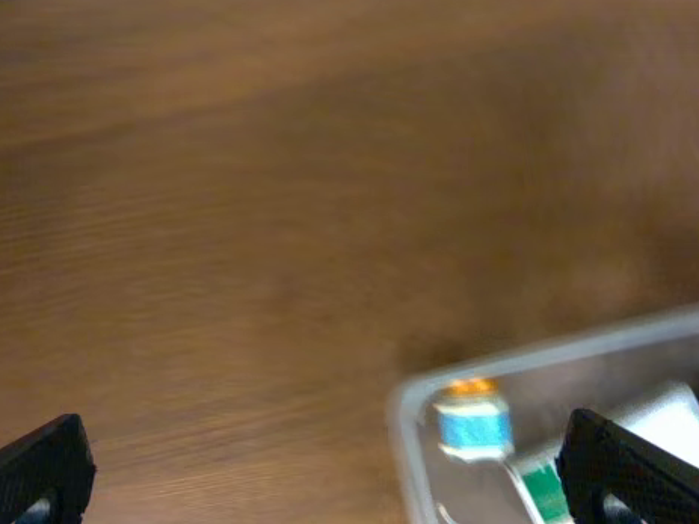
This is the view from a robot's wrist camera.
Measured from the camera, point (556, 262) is 14.3 inches away.
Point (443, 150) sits 15.0 inches from the camera.
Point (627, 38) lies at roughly 15.4 inches from the camera.
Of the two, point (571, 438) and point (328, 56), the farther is point (328, 56).
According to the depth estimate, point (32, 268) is 14.8 inches from the camera.
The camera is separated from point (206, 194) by 15.0 inches.
